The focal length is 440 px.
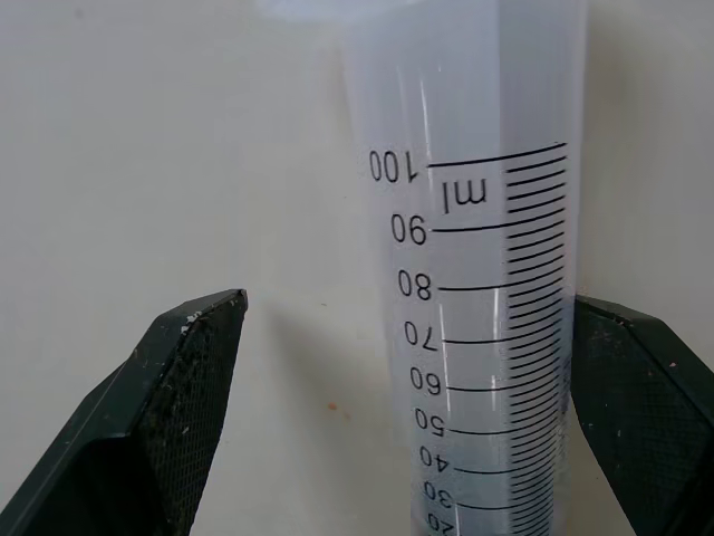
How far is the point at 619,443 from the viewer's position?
0.248ft

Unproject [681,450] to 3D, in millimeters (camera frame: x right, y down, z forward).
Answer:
(46, 26, 62)

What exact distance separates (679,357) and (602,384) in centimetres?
1.6

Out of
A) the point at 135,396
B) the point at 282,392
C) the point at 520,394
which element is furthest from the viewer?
the point at 282,392

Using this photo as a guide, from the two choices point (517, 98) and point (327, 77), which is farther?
point (327, 77)

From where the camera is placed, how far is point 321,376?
0.385 ft

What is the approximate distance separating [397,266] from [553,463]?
0.055 m

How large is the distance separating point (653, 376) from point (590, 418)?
0.073ft

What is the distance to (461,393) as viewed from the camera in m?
0.079

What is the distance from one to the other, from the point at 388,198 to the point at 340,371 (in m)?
0.059

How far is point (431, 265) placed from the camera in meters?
0.073

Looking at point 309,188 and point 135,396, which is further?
point 309,188

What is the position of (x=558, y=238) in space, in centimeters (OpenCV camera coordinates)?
(3.4, -0.5, 7.4)

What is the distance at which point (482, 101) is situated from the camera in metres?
0.065

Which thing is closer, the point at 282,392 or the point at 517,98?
the point at 517,98

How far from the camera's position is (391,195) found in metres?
0.073

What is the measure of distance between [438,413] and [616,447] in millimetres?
31

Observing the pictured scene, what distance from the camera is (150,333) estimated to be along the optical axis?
0.230 ft

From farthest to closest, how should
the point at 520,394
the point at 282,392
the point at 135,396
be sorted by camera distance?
the point at 282,392 → the point at 520,394 → the point at 135,396

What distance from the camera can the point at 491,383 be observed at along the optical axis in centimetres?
7.8

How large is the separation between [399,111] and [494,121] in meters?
0.014

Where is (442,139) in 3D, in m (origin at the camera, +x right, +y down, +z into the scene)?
(0.013, -0.020, 0.067)

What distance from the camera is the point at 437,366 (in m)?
0.078
